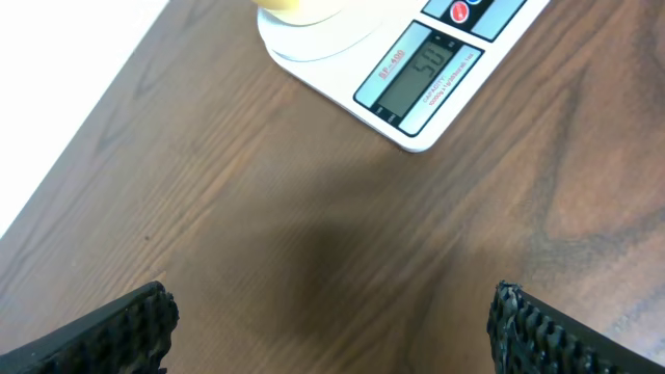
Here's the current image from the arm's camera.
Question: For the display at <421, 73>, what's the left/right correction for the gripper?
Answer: Right by 5.6 centimeters.

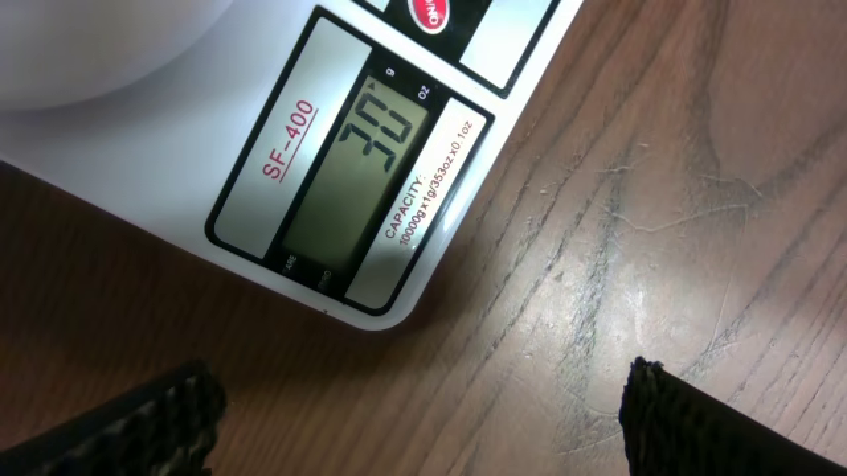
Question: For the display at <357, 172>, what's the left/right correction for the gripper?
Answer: Left by 1.8 centimeters.

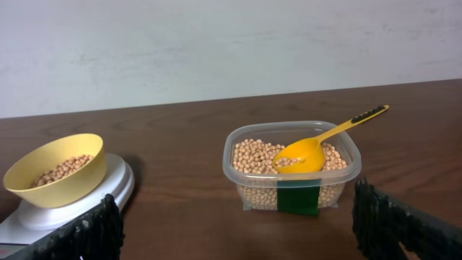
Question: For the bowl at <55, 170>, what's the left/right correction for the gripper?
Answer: Left by 25.8 centimeters.

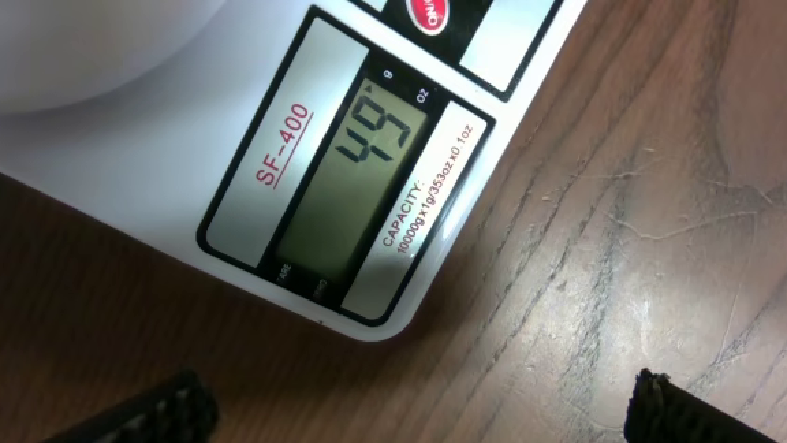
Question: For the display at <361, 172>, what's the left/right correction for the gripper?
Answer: Left by 1.7 centimeters.

